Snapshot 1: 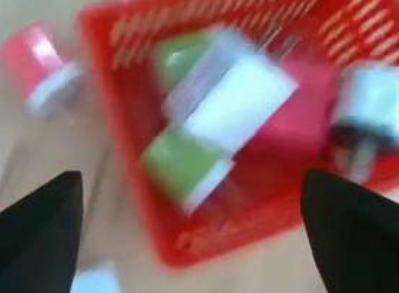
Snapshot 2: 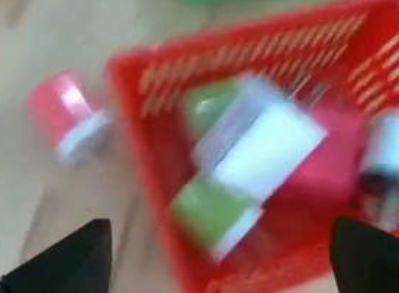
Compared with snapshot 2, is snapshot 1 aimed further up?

no

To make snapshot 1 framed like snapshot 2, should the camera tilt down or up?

up

